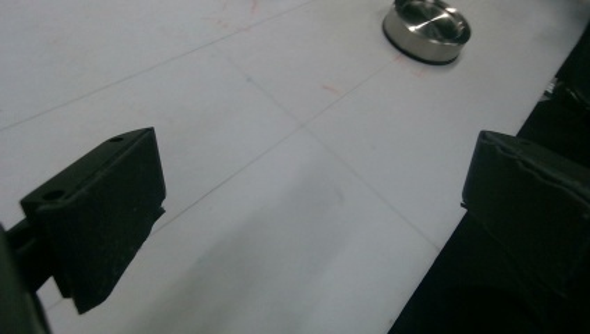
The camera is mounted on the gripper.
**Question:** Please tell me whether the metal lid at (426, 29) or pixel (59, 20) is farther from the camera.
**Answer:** I think the metal lid at (426, 29).

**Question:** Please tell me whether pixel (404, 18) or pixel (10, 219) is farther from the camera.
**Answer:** I think pixel (404, 18).

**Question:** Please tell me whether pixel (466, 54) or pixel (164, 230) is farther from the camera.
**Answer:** I think pixel (466, 54).

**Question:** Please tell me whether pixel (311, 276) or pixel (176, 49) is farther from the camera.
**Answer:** I think pixel (176, 49).

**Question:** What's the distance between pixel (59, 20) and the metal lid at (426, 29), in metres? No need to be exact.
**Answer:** Best guess: 0.27 m.

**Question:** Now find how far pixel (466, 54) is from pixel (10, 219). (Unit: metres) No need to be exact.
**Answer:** ~0.34 m

